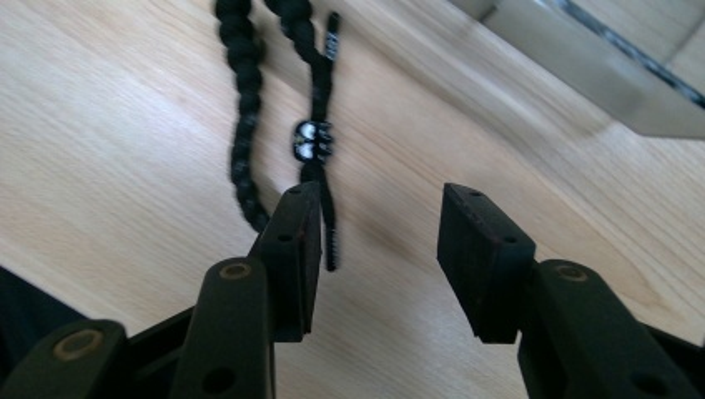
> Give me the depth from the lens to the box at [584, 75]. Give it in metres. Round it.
Roughly 0.10 metres
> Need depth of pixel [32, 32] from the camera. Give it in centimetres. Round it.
Roughly 12 centimetres
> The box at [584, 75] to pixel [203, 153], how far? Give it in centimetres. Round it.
Roughly 12 centimetres
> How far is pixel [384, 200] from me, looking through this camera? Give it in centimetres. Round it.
Roughly 13 centimetres
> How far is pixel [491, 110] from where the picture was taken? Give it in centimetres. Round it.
Roughly 12 centimetres
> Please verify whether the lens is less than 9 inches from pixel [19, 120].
Yes
